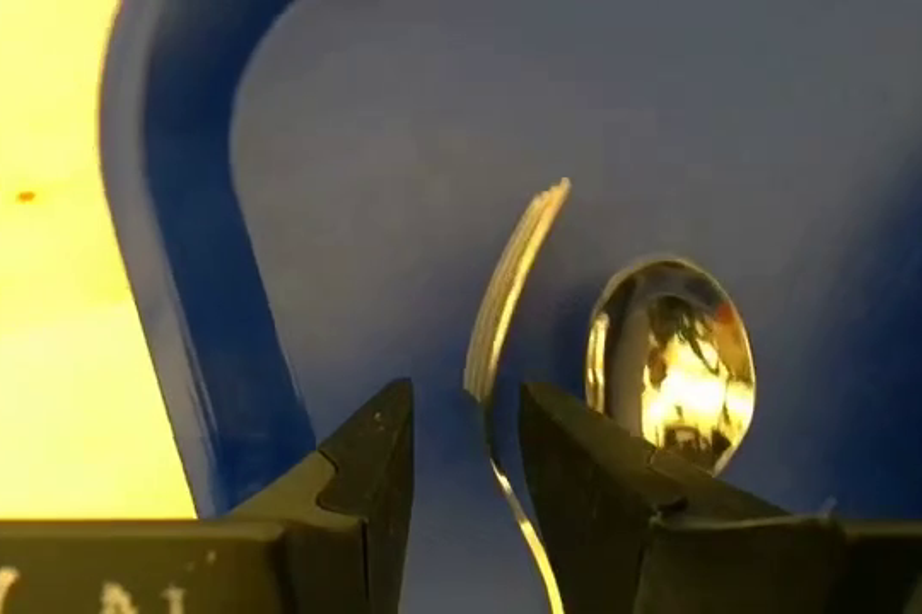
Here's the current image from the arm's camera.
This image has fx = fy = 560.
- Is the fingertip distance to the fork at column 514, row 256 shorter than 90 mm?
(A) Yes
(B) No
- (A)
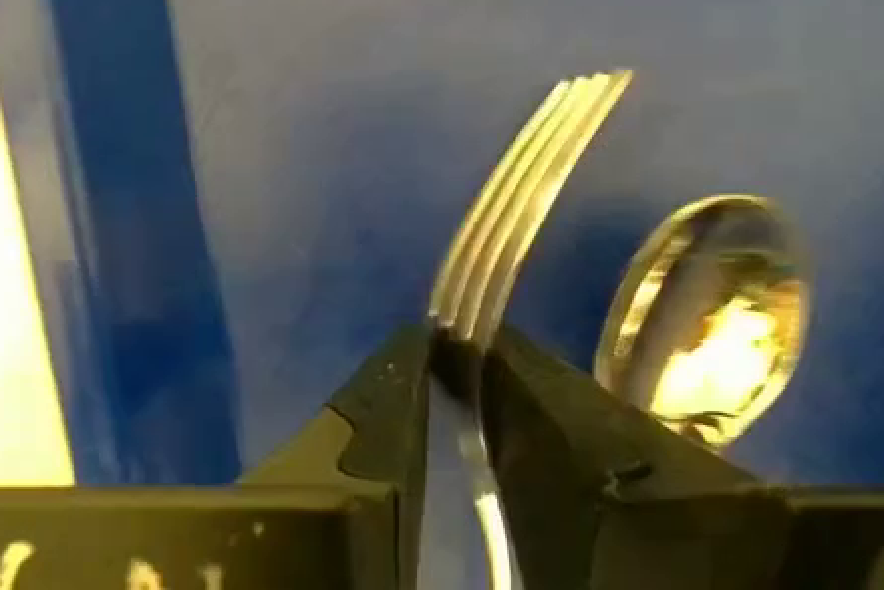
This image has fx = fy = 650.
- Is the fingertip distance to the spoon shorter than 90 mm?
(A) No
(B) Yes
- (B)
